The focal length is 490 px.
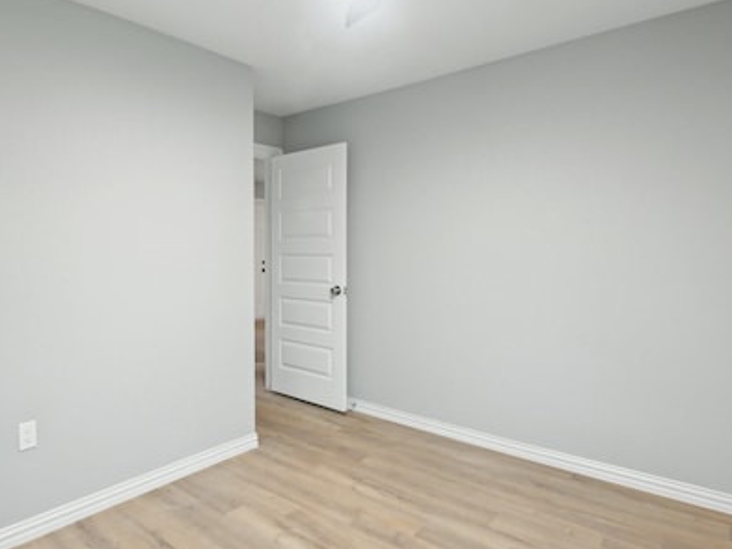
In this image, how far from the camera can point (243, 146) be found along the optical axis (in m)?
3.12

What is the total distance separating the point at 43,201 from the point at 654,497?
3.47m

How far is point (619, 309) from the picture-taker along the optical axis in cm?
306

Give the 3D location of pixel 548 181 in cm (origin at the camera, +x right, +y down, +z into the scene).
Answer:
(110, -59, 323)

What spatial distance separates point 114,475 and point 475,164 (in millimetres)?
2895

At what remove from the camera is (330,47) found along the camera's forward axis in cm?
292

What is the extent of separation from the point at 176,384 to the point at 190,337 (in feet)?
0.90

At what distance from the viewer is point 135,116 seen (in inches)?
96.1

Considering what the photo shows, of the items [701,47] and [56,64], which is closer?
[56,64]

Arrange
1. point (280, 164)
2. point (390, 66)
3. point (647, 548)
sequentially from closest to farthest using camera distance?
point (647, 548) → point (390, 66) → point (280, 164)

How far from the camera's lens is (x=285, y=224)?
4.19 m

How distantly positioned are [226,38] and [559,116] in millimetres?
2066

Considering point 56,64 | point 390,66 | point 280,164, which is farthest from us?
point 280,164

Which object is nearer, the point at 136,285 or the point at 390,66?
the point at 136,285

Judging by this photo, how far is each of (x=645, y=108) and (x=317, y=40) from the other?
1.86 m

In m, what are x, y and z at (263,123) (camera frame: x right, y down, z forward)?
(-0.94, -1.37, 4.26)

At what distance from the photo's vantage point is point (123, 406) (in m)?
2.49

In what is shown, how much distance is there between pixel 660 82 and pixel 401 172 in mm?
1622

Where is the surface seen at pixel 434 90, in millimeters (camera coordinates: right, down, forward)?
(474, -1347, 3591)

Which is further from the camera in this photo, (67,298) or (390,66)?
(390,66)

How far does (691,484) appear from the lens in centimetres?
293

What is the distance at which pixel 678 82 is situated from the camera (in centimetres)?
282

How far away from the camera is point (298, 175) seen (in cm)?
408
